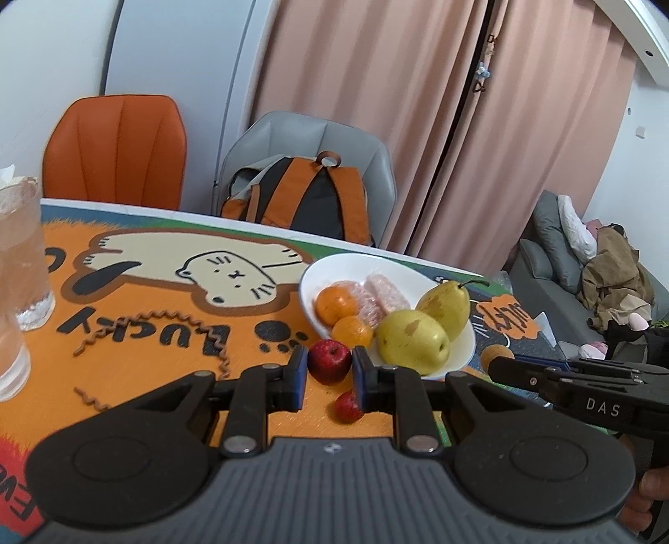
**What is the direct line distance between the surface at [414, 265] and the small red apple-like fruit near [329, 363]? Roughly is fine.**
423mm

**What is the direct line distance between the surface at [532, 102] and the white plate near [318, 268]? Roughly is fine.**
1827mm

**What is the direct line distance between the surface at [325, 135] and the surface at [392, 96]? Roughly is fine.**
740mm

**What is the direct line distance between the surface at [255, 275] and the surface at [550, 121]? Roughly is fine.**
2015mm

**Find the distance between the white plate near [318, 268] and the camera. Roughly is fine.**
359mm

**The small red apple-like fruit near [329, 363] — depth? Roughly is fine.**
135mm

